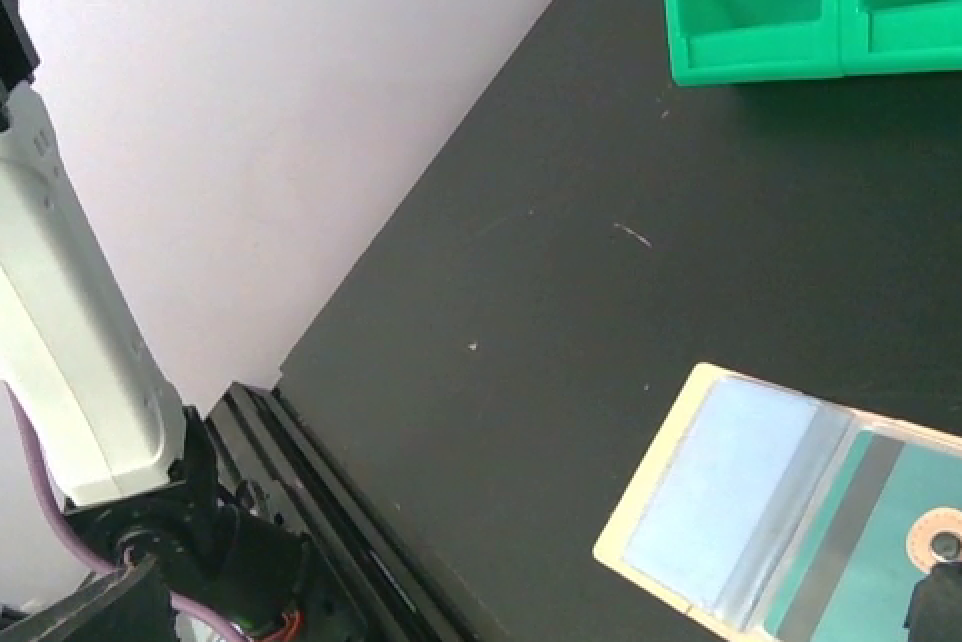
[request] Is the teal credit card near (841, 601) inside a full-height crop that spans from the image's right edge to the gripper?
[reply] yes
[request] If the camera swivels sideways, in which direction, right or left, does the card holder near (789, 517) get centred before it is lost?
[reply] right
[request] Compared with panning left, does panning the camera right carry less or more chance of the card holder near (789, 517) blocking the middle of the view?
[reply] more
